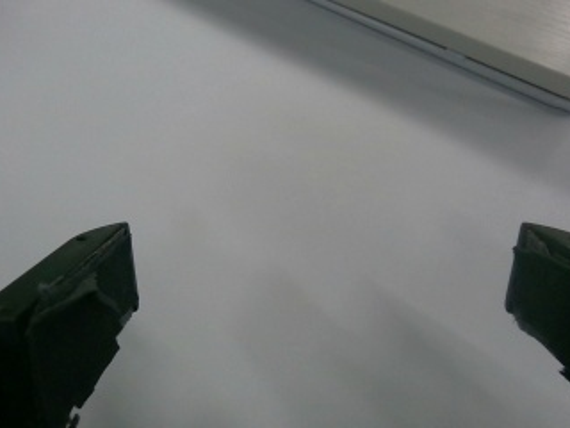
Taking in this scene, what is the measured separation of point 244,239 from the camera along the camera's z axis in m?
0.146

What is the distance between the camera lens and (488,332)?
125 mm

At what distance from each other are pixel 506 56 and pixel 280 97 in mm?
103

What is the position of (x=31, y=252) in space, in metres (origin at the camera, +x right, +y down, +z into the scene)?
(-0.097, 0.015, 0.147)

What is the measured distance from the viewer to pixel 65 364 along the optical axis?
2.53 inches

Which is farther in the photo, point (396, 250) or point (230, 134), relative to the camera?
point (230, 134)

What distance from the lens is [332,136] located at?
0.556 feet

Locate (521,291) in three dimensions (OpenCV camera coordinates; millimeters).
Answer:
(52, 17, 84)

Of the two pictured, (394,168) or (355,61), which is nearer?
(394,168)

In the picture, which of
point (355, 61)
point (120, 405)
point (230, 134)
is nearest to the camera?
point (120, 405)

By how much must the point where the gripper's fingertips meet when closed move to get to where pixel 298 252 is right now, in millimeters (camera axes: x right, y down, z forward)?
(-4, 8, 30)

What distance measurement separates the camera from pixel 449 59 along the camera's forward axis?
18.7 cm

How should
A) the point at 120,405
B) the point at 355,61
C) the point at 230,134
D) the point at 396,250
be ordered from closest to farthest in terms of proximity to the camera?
the point at 120,405 < the point at 396,250 < the point at 230,134 < the point at 355,61

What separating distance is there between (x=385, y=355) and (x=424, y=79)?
131 mm

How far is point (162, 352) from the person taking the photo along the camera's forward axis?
126 mm

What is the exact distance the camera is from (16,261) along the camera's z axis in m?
0.145

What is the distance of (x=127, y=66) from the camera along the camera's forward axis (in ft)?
0.651

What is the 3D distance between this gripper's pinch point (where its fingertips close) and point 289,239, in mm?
34

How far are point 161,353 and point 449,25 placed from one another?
186 millimetres

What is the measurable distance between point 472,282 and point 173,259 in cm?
10.7

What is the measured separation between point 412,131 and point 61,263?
14.5cm

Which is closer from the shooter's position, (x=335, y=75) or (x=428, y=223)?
(x=428, y=223)

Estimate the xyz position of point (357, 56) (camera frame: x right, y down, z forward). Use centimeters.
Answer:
(3.7, -8.0, 19.5)

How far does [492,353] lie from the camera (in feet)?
0.399

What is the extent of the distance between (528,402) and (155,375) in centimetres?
11.4

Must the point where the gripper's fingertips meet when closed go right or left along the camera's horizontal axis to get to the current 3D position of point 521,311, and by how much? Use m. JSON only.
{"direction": "right", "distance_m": 0.043}

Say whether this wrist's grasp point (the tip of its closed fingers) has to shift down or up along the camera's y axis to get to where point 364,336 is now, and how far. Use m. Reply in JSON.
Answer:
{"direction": "down", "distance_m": 0.033}
